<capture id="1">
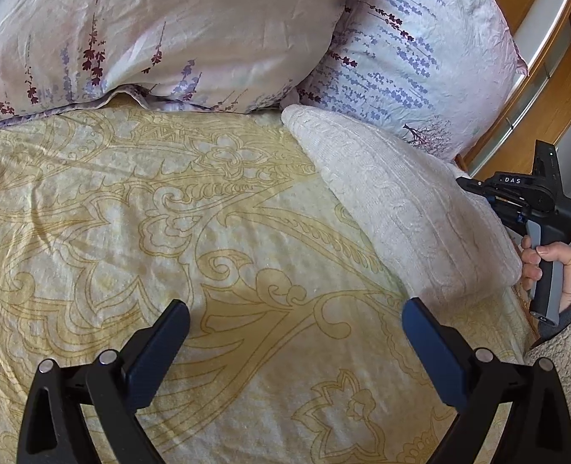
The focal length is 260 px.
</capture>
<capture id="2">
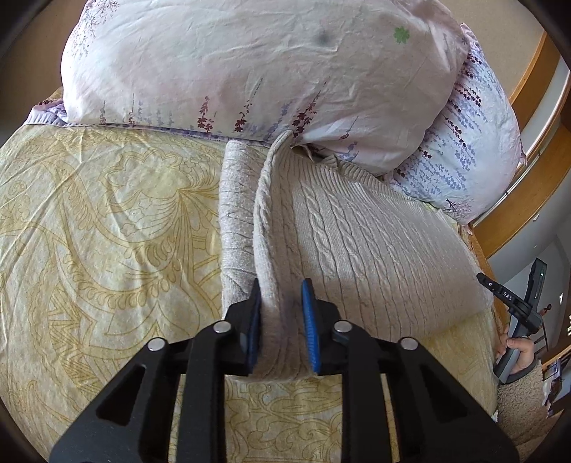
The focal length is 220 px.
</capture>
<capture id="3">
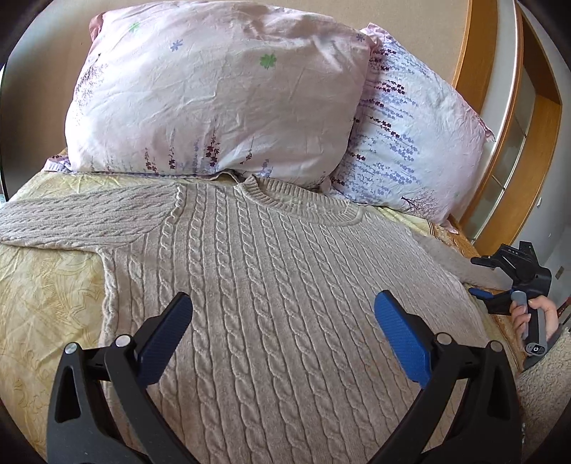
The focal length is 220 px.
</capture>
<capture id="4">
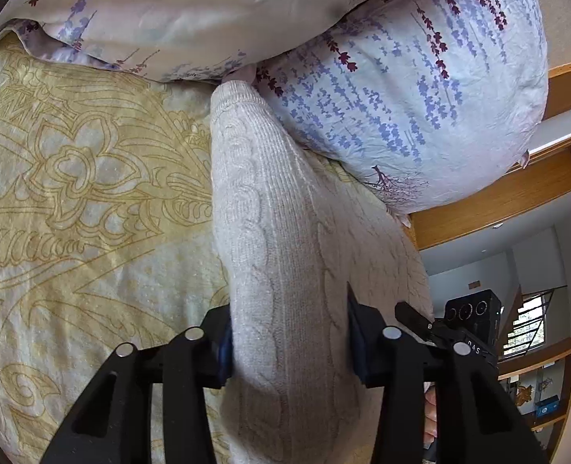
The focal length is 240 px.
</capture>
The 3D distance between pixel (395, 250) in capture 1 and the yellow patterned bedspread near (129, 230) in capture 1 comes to 17.0 centimetres.
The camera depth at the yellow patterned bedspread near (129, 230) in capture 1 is 12.7 centimetres.
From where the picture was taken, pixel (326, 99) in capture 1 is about 29.8 centimetres away.
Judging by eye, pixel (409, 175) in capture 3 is 39.8 centimetres from the camera.
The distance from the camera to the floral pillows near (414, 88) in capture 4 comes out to 16.5 centimetres.
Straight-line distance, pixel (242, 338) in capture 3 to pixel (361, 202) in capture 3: 38.2 centimetres.
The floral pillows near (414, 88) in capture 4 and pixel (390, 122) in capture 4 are 4.5 centimetres apart.
